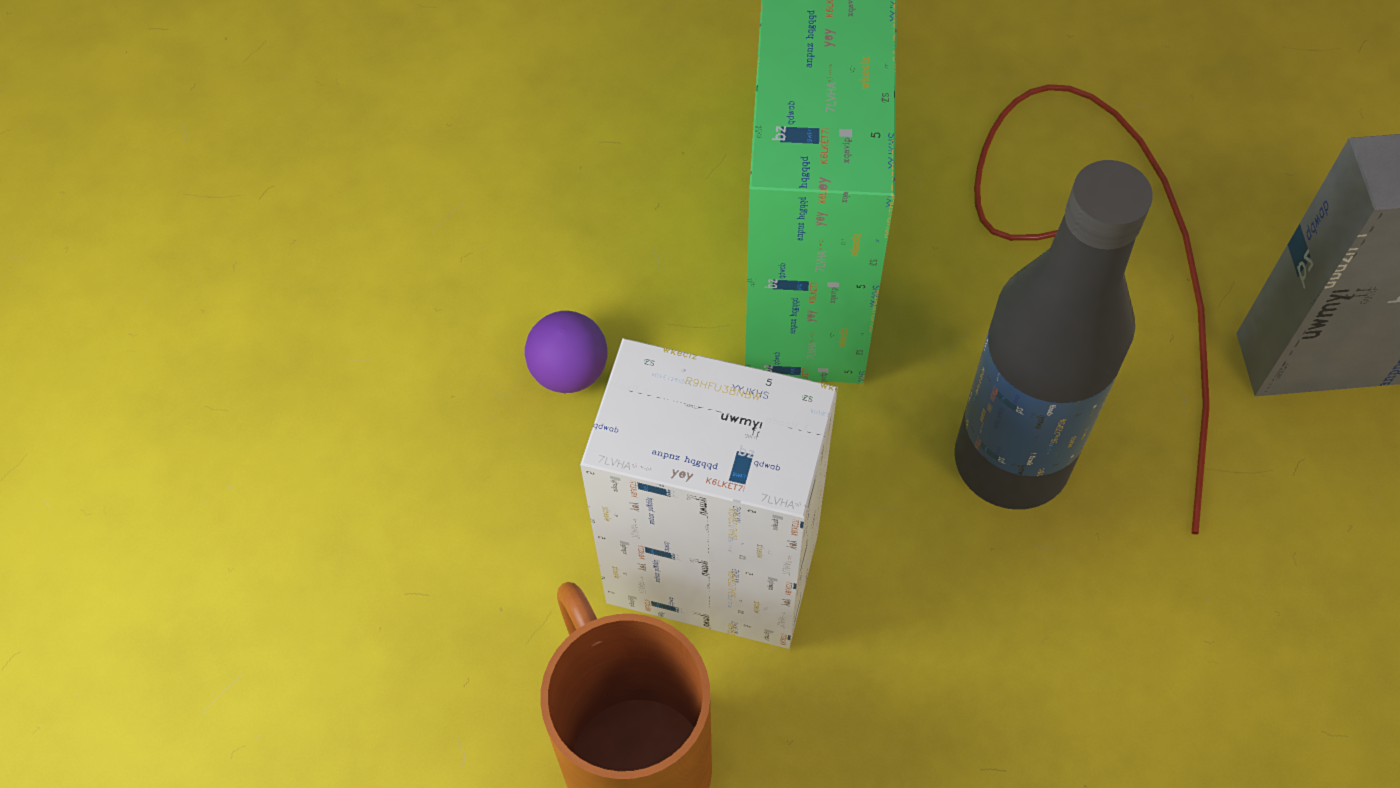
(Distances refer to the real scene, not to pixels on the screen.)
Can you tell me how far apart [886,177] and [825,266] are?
0.064m

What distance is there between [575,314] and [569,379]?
0.034m

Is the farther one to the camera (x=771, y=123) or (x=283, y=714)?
(x=283, y=714)

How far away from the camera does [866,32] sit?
0.709m

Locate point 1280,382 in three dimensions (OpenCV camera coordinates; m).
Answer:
(0.298, -0.006, 0.798)

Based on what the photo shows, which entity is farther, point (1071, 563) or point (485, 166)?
point (485, 166)

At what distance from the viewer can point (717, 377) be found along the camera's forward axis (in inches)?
25.17

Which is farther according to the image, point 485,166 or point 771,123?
point 485,166

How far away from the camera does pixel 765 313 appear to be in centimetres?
76.0

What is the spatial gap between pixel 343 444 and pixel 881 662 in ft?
0.972

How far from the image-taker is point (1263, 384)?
79.8cm

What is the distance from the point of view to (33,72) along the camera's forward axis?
0.924 m

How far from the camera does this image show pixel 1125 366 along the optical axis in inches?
32.29

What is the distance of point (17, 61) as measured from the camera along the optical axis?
0.928 meters

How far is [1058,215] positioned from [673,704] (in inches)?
13.89

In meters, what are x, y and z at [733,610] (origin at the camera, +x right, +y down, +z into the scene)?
(0.016, 0.101, 0.722)

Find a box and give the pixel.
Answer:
[707, 489]

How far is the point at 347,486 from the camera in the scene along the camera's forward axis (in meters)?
0.793
